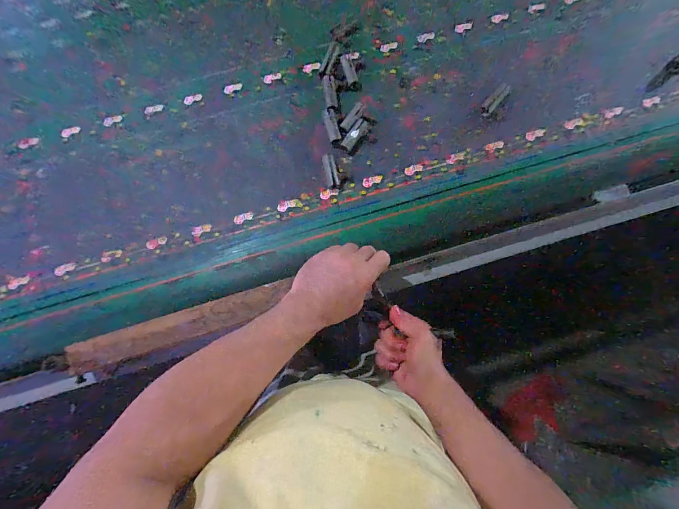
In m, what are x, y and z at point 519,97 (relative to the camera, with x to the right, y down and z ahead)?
(0.328, -0.287, 0.571)

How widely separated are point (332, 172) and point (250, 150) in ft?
0.50

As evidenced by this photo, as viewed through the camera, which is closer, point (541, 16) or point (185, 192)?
point (185, 192)

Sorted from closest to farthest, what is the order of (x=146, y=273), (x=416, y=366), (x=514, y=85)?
(x=416, y=366) → (x=146, y=273) → (x=514, y=85)

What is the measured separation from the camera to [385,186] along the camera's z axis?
0.55 m

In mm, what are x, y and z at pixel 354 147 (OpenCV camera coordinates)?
(25, -188, 549)

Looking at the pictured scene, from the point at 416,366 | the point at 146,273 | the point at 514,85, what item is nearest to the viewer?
the point at 416,366

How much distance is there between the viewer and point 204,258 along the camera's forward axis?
52.7 centimetres

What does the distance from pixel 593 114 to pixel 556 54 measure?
0.461 ft

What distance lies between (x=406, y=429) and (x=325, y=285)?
0.20 m

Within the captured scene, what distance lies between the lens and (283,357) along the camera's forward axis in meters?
0.38

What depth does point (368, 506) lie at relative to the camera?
249mm

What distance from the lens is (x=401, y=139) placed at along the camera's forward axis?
56.1cm

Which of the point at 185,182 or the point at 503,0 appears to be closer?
the point at 185,182

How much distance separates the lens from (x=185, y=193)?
0.54 metres

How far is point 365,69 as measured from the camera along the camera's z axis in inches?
23.10

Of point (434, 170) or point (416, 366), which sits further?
point (434, 170)

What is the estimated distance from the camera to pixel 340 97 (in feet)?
1.86

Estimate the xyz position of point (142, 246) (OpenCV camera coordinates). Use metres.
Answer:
(-0.328, -0.013, 0.524)

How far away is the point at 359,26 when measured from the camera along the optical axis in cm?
60.5

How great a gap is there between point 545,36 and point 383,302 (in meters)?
0.60

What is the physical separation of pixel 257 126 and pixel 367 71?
0.749ft

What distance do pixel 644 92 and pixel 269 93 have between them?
691 millimetres
